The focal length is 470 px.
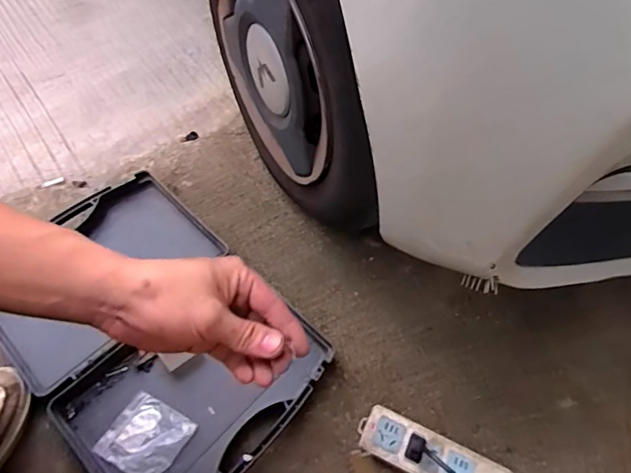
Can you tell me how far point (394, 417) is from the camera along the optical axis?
607mm

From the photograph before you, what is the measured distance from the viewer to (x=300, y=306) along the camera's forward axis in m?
0.72

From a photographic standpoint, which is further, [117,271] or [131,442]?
[131,442]

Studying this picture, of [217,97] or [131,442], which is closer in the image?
[131,442]

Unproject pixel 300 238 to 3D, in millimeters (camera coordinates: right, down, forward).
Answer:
(-22, 2, 783)

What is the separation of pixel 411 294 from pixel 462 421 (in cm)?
19.1

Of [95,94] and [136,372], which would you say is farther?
[95,94]

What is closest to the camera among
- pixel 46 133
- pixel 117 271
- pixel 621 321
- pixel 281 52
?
pixel 117 271

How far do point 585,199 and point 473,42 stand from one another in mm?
167

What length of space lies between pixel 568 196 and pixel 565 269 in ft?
0.57

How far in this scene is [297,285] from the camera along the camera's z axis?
739mm

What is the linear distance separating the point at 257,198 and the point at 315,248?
144 mm

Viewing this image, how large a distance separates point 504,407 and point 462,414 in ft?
0.20

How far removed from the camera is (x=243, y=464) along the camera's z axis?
0.58m

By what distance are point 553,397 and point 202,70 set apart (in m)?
0.91

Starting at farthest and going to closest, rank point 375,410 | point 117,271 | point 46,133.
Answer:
point 46,133 > point 375,410 > point 117,271

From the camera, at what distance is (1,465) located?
0.59m

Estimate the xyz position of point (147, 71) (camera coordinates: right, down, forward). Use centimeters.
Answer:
(-36.6, -36.5, 102.2)

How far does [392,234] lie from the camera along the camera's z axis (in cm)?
47.4

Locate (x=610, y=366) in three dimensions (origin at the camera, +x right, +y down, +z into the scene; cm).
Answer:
(43.5, 19.1, 67.6)

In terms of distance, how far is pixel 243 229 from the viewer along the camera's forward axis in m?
0.80

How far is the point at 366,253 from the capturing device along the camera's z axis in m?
0.77

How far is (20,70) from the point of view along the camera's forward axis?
99.0 centimetres
